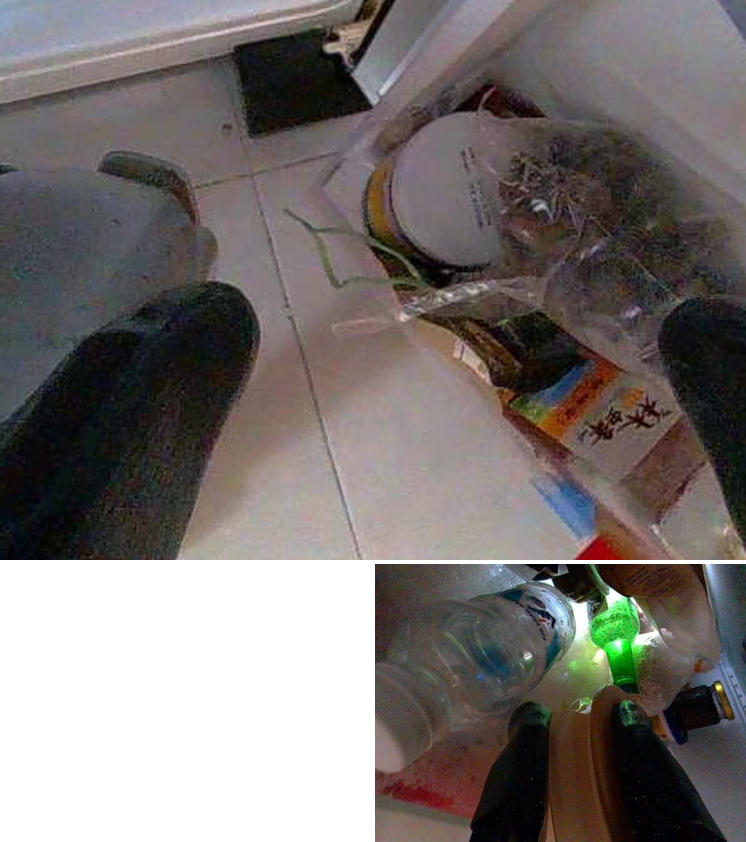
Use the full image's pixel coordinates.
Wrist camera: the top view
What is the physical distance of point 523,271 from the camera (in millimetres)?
325

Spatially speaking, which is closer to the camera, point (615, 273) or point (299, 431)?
point (615, 273)

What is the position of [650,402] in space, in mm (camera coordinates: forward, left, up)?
(299, -123, -54)

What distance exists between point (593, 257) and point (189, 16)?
304 millimetres

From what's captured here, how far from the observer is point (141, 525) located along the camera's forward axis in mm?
71

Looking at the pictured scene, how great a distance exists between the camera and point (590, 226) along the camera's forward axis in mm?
298

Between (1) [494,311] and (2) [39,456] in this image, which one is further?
(1) [494,311]

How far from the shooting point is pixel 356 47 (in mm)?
483

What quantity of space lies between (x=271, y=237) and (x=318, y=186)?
56mm

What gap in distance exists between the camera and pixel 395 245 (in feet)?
1.266

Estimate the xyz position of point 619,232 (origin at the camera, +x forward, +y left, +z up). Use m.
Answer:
(0.292, -0.107, 0.021)

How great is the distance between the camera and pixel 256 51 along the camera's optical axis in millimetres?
491

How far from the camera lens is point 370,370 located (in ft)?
1.795

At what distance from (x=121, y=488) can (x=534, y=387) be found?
294 mm

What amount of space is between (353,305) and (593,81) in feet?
0.962

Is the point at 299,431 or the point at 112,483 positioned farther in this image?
the point at 299,431

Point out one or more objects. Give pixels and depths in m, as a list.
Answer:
- tiled floor (336, 488): 0.544 m

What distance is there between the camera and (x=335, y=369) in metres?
0.544
